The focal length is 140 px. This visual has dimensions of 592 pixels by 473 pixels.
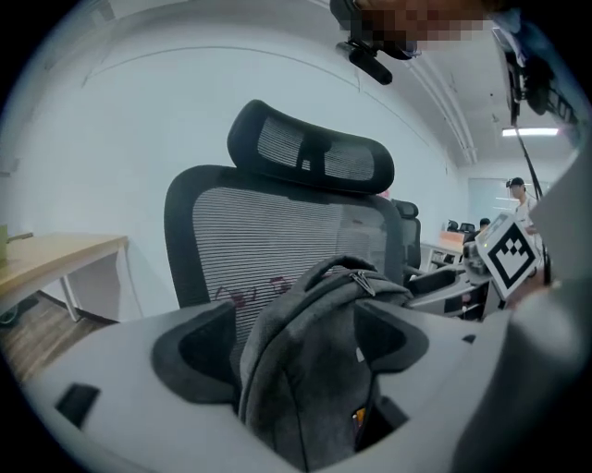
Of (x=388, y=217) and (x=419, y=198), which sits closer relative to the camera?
(x=388, y=217)

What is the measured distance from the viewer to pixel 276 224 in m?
0.245

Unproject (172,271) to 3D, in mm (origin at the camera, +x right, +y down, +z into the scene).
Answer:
(-169, 47, 150)

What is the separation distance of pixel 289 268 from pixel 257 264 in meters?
0.059

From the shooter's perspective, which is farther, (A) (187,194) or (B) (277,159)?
(B) (277,159)

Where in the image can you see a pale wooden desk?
[55,251]

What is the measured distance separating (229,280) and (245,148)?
0.691ft

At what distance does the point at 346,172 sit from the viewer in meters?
0.286

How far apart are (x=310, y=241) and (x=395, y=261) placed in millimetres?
245

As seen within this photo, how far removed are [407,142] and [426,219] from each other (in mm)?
1006

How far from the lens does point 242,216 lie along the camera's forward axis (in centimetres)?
22.3

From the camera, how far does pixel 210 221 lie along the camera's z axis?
199 millimetres

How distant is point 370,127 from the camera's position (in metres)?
0.897

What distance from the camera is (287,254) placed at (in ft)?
0.818

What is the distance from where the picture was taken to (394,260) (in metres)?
0.321

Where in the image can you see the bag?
(314,369)

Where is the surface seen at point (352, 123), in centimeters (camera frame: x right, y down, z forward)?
(42.0, -85.5, 83.6)

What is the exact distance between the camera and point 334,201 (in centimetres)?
29.6

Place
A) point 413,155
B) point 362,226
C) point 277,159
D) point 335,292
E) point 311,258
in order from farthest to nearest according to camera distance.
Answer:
point 413,155
point 362,226
point 311,258
point 277,159
point 335,292
